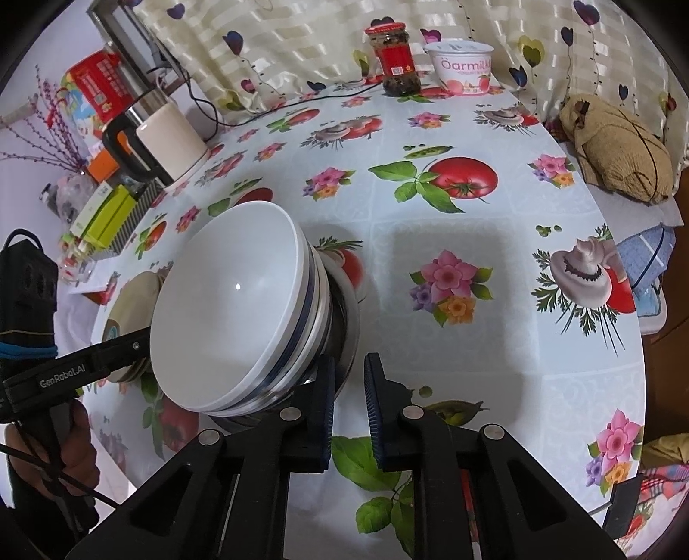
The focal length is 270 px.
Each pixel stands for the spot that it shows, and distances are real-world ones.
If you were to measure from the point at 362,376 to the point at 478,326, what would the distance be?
80mm

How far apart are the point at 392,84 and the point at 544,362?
0.437m

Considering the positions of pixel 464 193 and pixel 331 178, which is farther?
pixel 331 178

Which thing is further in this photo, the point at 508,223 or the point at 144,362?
the point at 144,362

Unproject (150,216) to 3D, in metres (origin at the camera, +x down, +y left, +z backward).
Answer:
(-0.169, 0.429, -0.456)

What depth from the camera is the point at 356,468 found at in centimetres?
13.4

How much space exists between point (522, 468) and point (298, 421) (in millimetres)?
69

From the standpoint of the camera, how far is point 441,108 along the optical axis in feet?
0.959

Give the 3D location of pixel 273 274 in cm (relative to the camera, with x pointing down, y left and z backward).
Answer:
(-1.1, 4.2, -15.6)

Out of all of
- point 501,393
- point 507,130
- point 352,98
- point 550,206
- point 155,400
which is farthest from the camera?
point 352,98

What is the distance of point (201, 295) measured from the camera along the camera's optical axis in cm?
15.0

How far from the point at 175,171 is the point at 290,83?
0.321m

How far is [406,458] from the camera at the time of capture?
0.065 metres

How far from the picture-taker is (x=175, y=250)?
1.072 ft

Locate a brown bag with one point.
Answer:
(620, 150)

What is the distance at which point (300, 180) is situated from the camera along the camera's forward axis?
11.46 inches

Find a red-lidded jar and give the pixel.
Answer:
[394,60]

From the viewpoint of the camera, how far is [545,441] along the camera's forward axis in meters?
0.102

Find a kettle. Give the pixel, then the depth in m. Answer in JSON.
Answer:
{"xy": [168, 138], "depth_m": 0.389}

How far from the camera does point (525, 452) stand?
5.3 cm

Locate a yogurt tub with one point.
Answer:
(463, 66)
